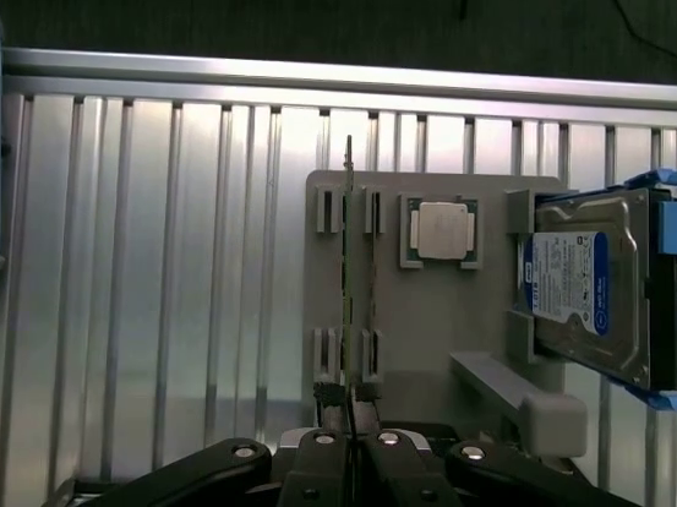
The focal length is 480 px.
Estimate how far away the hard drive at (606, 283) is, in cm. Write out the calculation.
Real span ~ 10.3 cm
Edges: (602, 373), (611, 189)
Span in pixels = sqrt((611 - 602)**2 + (373 - 189)**2) = 184 px
Depth = focal length * real span / span in pixels = 480 * 10.3 / 184 = 26.9 cm
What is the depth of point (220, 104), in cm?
39.2
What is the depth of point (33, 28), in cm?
121.4
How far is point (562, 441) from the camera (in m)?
0.242
